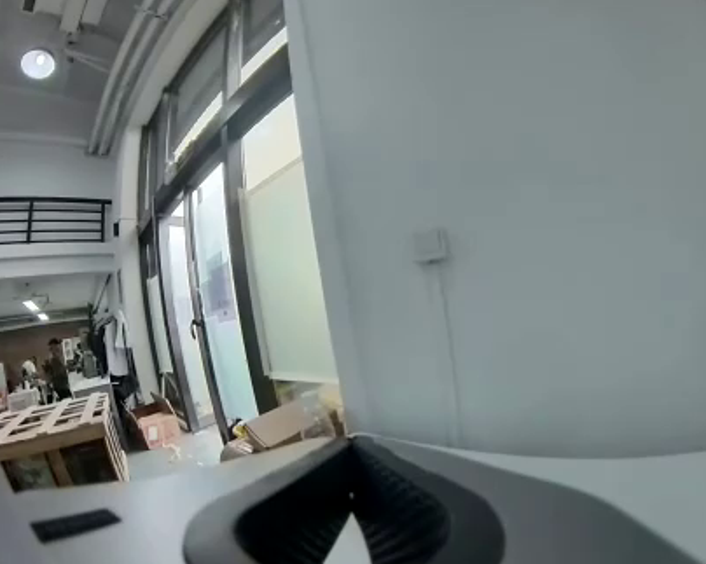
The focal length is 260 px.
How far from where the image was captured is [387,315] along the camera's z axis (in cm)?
73.4

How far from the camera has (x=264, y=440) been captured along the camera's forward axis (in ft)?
2.123

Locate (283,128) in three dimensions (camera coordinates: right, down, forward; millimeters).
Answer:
(-417, -939, 1474)

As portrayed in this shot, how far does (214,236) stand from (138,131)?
10.892ft

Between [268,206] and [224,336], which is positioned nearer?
[268,206]

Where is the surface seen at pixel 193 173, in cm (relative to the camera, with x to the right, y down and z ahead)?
(-137.4, -95.1, 201.9)

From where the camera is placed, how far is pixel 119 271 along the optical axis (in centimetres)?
285.6

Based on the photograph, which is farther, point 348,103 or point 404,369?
point 348,103

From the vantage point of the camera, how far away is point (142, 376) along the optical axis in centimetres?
277.4

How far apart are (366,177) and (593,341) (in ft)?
2.357

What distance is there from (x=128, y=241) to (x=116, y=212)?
60.8 centimetres

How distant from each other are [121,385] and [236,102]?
3.309 m

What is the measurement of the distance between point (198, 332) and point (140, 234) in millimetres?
2160

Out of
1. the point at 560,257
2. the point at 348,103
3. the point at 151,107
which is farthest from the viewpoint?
the point at 151,107

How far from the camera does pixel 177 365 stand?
7.719 ft

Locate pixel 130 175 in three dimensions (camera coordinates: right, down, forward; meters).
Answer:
(-3.210, -1.592, 3.058)

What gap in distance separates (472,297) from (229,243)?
1.538 m

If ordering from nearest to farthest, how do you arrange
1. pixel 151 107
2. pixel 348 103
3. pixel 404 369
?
pixel 404 369
pixel 348 103
pixel 151 107

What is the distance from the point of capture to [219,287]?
5.996 feet

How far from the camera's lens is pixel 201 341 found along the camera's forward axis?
6.386 ft

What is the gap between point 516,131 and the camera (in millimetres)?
522

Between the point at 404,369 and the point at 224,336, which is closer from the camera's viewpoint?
the point at 404,369

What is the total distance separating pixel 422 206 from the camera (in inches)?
26.29
